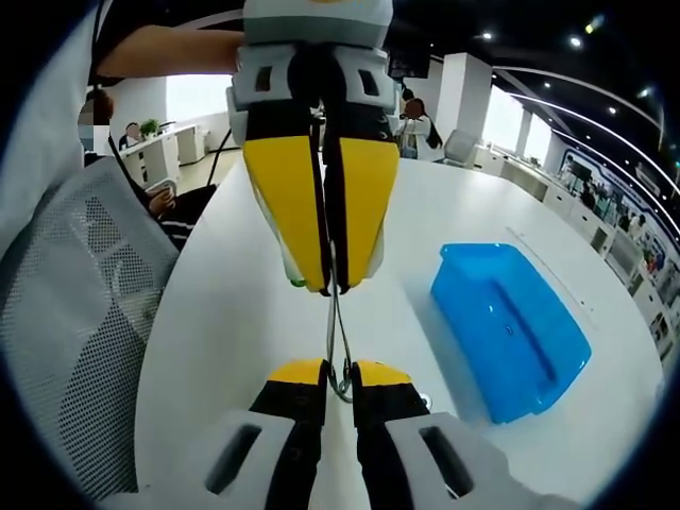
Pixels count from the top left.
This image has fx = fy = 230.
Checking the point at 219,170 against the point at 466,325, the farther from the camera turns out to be the point at 219,170.
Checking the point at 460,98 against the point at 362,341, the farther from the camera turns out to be the point at 460,98.
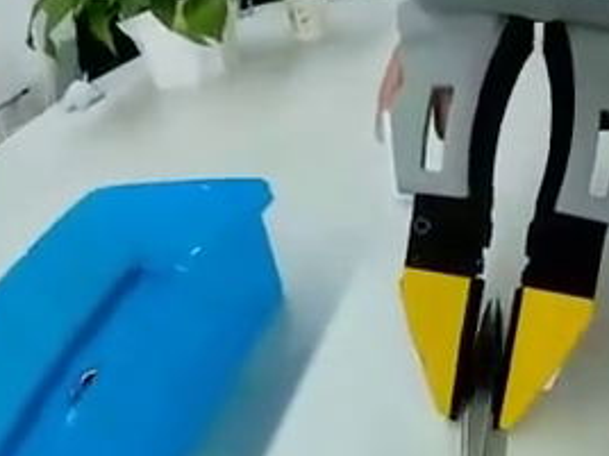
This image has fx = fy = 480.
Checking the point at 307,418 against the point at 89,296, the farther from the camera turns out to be the point at 89,296.
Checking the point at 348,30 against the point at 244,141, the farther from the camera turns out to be the point at 348,30.
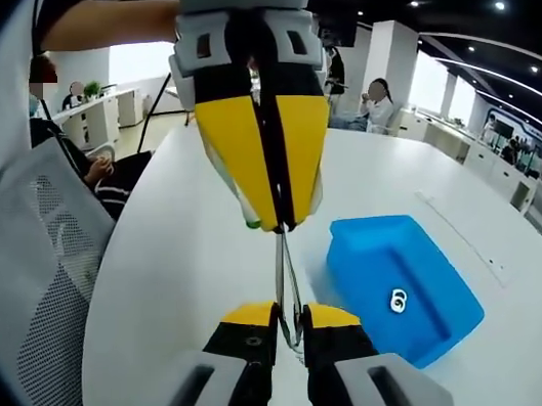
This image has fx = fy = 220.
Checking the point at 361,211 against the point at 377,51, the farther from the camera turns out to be the point at 377,51.
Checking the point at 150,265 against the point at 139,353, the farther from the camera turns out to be the point at 150,265.
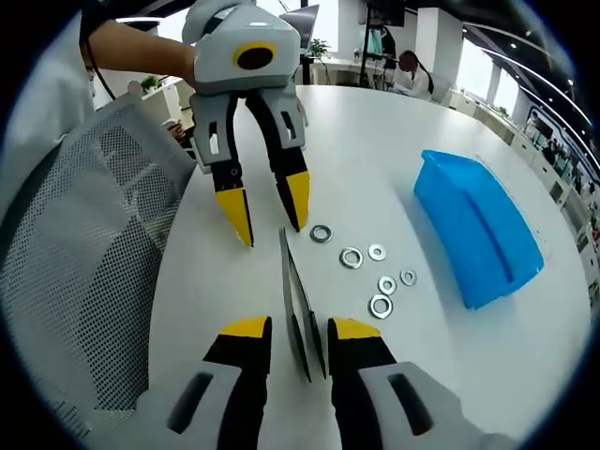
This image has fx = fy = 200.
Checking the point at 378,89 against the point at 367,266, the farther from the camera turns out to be the point at 378,89.
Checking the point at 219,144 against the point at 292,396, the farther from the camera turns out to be the point at 219,144.
